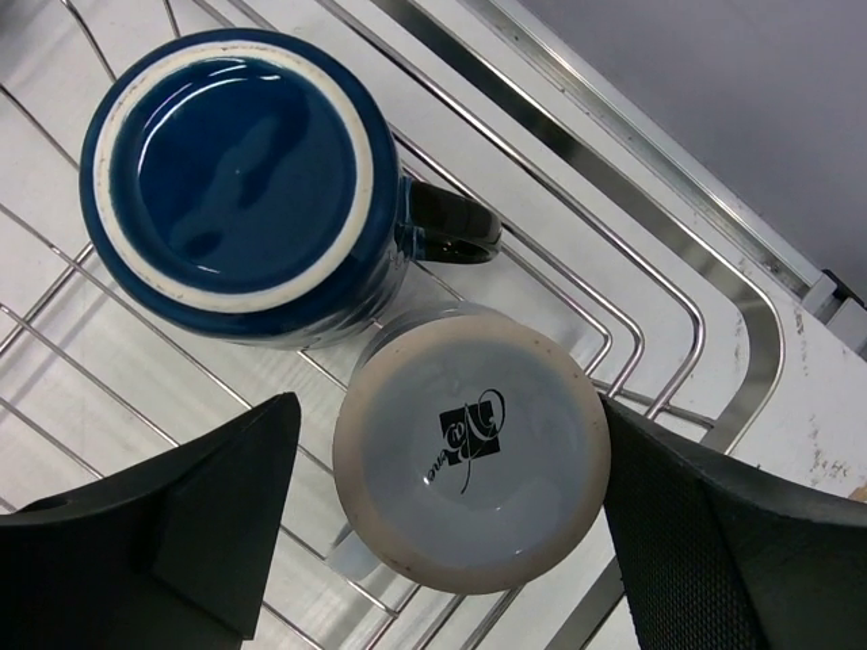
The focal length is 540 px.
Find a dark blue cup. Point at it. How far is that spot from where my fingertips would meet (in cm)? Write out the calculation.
Where the fingertips would meet: pixel (439, 397), depth: about 14.9 cm
Dark blue cup: pixel (251, 209), depth: about 13.6 cm
Ahead = object depth - fingertip depth = 13.6 - 14.9 = -1.3 cm
Right of the fingertips: about -4.8 cm
Down from the fingertips: about -5.0 cm
Total distance = sqrt(ahead^2 + right^2 + down^2) = sqrt((-1.3)^2 + (-4.8)^2 + (-5.0)^2) = 7.1 cm
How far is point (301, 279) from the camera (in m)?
0.134
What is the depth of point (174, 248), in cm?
13.3
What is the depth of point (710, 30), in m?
0.231
